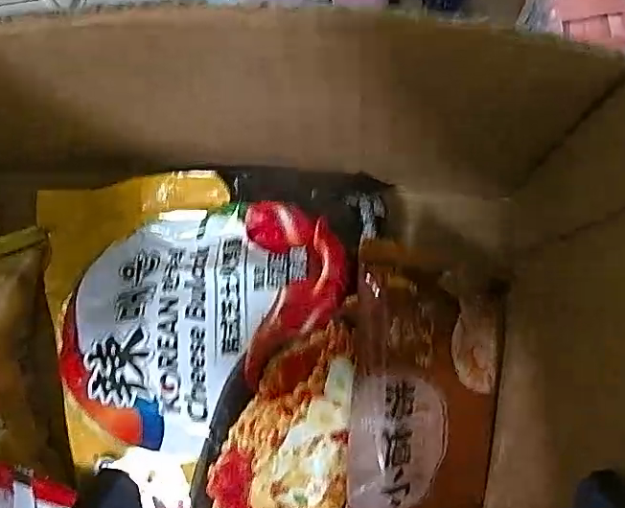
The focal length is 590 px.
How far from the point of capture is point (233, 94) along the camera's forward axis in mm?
145

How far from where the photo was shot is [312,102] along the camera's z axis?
0.479ft

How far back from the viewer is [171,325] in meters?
0.173

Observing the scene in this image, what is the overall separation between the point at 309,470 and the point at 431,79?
0.111m

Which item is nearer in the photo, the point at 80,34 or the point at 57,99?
the point at 80,34

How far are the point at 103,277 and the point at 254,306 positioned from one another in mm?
53

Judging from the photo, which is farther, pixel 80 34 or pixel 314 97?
pixel 314 97

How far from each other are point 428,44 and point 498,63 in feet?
0.052

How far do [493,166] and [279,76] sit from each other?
7.6cm

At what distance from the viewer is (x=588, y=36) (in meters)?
0.593

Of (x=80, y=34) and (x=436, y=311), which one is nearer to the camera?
(x=80, y=34)

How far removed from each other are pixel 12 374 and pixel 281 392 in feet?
0.333

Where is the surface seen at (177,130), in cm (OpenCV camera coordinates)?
(-4.0, -3.7, 17.1)

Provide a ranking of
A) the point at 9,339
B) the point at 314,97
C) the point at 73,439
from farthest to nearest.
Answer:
the point at 9,339 → the point at 73,439 → the point at 314,97

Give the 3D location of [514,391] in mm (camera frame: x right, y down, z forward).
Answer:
(62, 42, 172)

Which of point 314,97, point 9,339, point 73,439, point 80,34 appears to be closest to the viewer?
point 80,34

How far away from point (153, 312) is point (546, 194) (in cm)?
12.1

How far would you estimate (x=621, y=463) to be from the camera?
9.9 cm

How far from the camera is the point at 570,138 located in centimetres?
13.9

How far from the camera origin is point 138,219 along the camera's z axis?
19.2 centimetres

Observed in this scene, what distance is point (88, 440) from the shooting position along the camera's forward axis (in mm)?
167

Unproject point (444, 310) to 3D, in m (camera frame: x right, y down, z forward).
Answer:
(0.039, 0.016, 0.173)

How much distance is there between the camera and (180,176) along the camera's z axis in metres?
0.189
